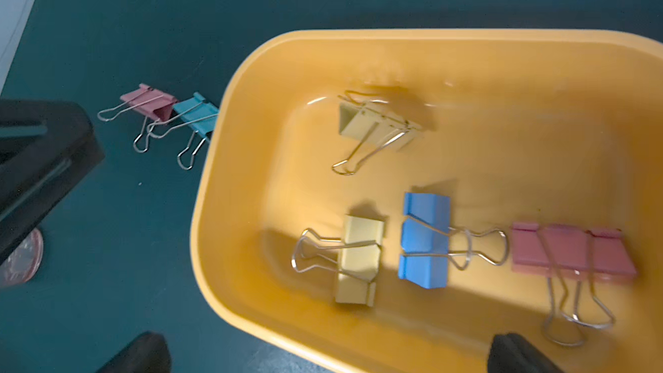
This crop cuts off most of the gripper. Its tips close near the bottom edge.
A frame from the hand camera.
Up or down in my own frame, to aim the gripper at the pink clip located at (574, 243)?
down

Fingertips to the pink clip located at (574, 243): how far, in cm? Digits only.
16.2

